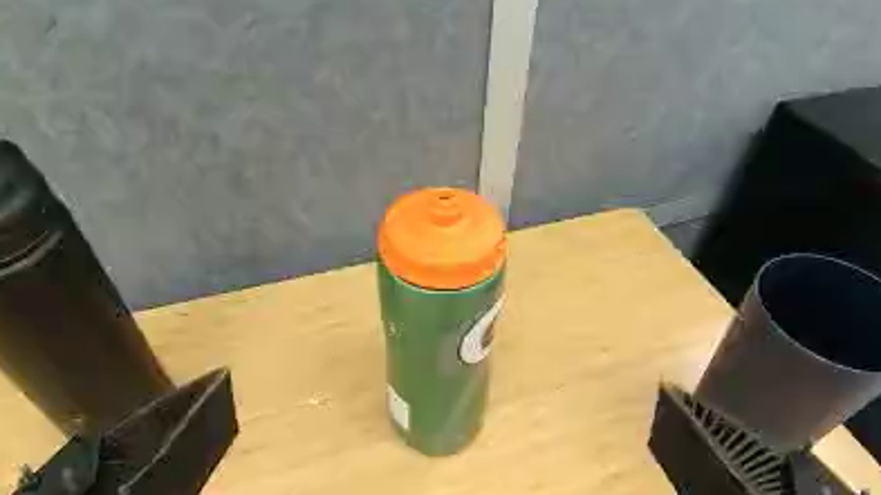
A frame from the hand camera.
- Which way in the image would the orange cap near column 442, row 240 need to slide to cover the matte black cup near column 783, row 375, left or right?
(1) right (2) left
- (1)
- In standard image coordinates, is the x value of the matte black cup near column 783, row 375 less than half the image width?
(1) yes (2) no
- (2)
